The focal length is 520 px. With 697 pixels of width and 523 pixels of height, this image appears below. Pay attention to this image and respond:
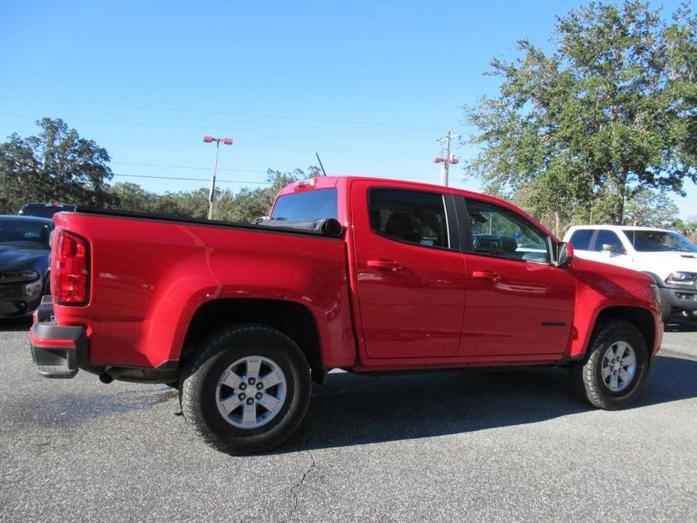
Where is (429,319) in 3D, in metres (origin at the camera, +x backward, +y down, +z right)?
(-4.01, 0.44, 0.62)

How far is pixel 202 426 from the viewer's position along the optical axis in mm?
3305

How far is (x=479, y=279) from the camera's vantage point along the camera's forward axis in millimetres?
4230

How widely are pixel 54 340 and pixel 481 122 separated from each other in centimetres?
2245

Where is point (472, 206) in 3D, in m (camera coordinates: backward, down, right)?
(-4.50, -0.47, 1.07)

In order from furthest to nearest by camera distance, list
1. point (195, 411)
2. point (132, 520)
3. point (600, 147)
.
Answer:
point (600, 147), point (195, 411), point (132, 520)

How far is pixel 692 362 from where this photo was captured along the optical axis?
23.8 ft

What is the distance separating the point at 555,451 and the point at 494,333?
0.99m

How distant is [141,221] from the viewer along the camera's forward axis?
10.3ft

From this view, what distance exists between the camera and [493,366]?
4.48 m

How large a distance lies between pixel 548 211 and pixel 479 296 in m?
18.7

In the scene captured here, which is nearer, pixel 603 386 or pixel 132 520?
pixel 132 520

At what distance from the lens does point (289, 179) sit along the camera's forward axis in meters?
60.2

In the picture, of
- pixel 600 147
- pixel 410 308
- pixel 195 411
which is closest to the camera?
pixel 195 411

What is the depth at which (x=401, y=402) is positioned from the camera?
16.1ft

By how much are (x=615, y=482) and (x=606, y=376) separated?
5.67ft

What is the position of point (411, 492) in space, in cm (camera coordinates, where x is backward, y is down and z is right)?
(-310, 137, 37)

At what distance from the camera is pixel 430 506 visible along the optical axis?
296 cm

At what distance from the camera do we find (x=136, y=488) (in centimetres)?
299

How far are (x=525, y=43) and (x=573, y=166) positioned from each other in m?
6.26

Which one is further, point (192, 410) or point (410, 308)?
point (410, 308)

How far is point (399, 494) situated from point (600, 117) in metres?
16.0

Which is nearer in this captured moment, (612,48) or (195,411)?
(195,411)
